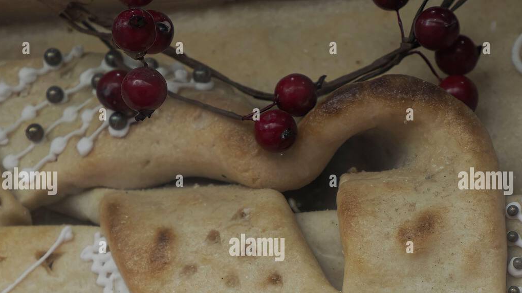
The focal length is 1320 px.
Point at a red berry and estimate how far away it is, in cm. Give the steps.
Position in the image: (144, 89)
Endpoints: (123, 83), (166, 96)
Apparent size = sqrt((166 - 123)^2 + (96 - 83)^2) = 45 px
True size ≈ 1.0 cm
Depth = focal length * true size / apparent size = 1320 * 1.0 / 45 = 29.3 cm
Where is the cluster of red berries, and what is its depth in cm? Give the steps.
Position in the image: (283, 117)
Endpoints: (265, 149), (306, 75)
Apparent size = sqrt((306 - 265)^2 + (149 - 75)^2) = 85 px
True size ≈ 2.0 cm
Depth = focal length * true size / apparent size = 1320 * 2.0 / 85 = 31.1 cm
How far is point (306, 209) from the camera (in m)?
0.338
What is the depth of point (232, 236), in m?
0.313
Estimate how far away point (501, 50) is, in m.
0.343
